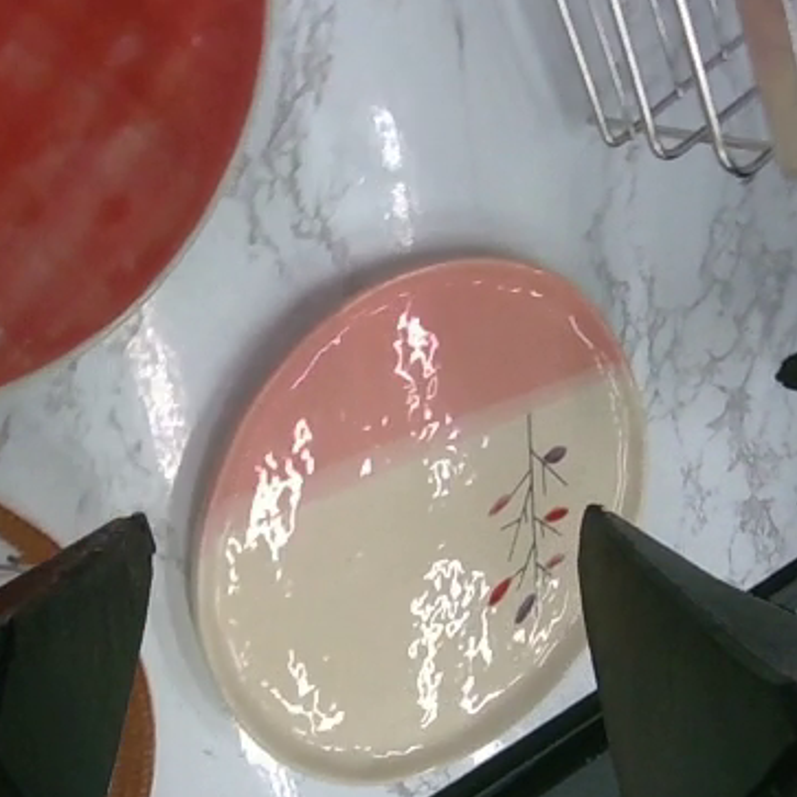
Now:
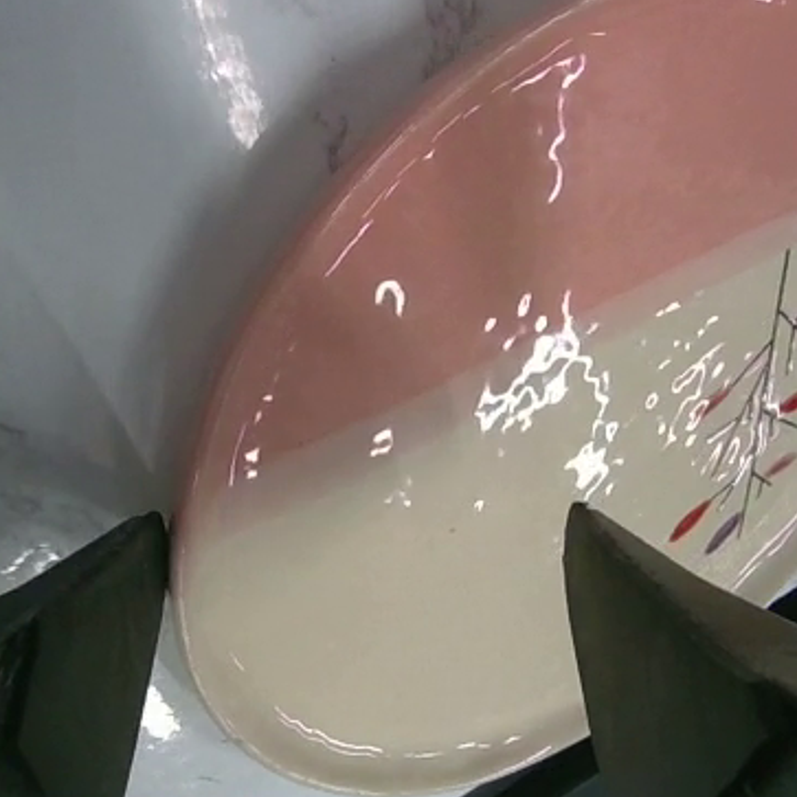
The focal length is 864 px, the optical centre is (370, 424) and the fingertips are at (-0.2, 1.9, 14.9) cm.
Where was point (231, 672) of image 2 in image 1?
[228, 655]
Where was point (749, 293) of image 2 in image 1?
[510, 436]
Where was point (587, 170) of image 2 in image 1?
[412, 357]
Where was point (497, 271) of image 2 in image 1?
[369, 403]
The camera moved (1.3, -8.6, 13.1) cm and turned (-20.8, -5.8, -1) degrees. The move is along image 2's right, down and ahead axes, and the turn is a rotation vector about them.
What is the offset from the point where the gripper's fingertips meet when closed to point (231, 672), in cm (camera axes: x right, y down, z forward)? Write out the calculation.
Match in image 1: (228, 655)
Lens distortion: small
Corrected for the turn = (228, 655) rotated by (20.8, 5.8, 1) degrees = (319, 333)
Parallax in y = 333 - 672 = -339 px
Pixels from centre = 333 - 424 = -91 px
Depth = (focal length * move down - pixels from centre * move ahead) / parallax = (864 * (-8.6) - (-91) * 13.1) / (-339) = (-7430.4 - (-1192.1)) / (-339) = -6238.3 / (-339) = 18.4 cm
Right of the camera = (x - centre x) * depth / focal length = (231 - 370) * 18.4 / 864 = -3.0 cm
Down from the camera = (y - centre y) * depth / focal length = (672 - 424) * 18.4 / 864 = 5.3 cm
From the fingertips = (right, down, depth) - fingertips = (-3.0, 5.3, 18.4) - (-0.2, 1.9, 14.9) = (-2.8, 3.4, 3.5) cm
Between the fingers? no
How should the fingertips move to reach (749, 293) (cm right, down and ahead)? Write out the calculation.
Match in image 1: (510, 436)
Lens distortion: small
Corrected for the turn = (510, 436) rotated by (20.8, 5.8, 1) degrees = (617, 109)
Parallax in y = 109 - 293 = -184 px
Pixels from centre = 109 - 424 = -315 px
Depth = (focal length * move down - pixels from centre * move ahead) / parallax = (864 * (-8.6) - (-315) * 13.1) / (-184) = (-7430.4 - (-4126.5)) / (-184) = -3303.9 / (-184) = 18.0 cm
Right of the camera = (x - centre x) * depth / focal length = (749 - 370) * 18.0 / 864 = 7.9 cm
Down from the camera = (y - centre y) * depth / focal length = (293 - 424) * 18.0 / 864 = -2.7 cm
From the fingertips = (right, down, depth) - fingertips = (7.9, -2.7, 18.0) - (-0.2, 1.9, 14.9) = (8.1, -4.6, 3.1) cm
Between the fingers? no
